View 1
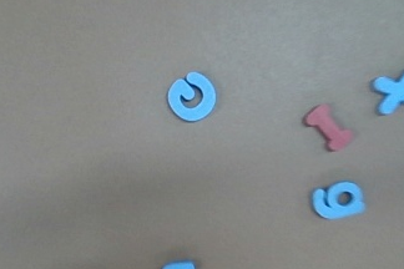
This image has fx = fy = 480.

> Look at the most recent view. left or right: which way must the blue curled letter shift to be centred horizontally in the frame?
left
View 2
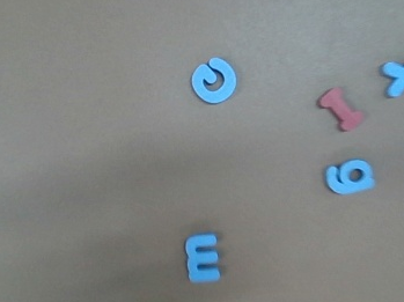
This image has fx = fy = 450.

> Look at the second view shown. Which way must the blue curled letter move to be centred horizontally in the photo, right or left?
left
